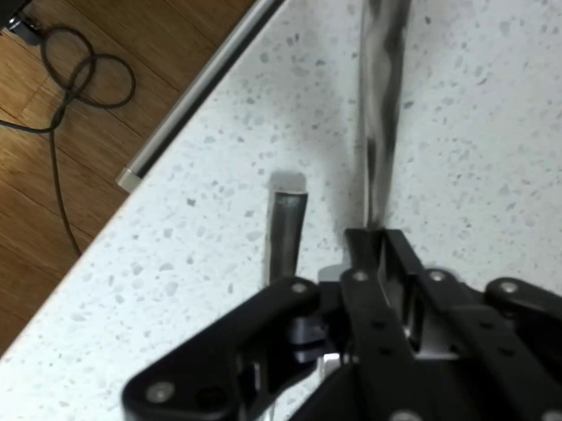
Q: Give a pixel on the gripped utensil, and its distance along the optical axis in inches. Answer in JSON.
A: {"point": [383, 88], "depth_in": 6}
